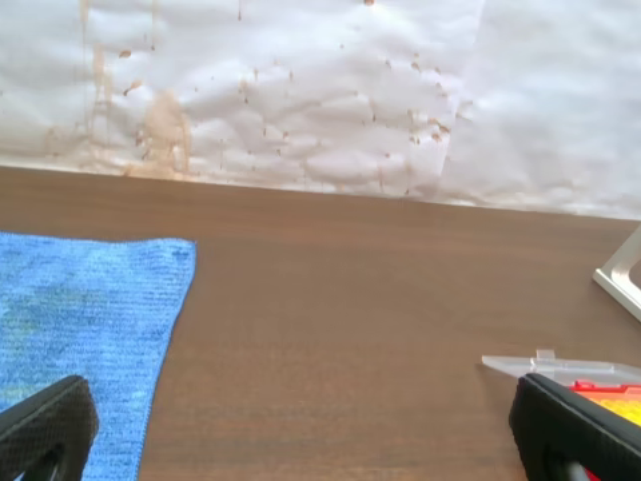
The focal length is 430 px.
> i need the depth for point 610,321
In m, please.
0.452 m
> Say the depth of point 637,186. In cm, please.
69.0 cm
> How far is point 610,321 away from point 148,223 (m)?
0.498 m
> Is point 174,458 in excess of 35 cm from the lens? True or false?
false
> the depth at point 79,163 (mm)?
568 mm
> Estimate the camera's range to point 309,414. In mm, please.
295 mm
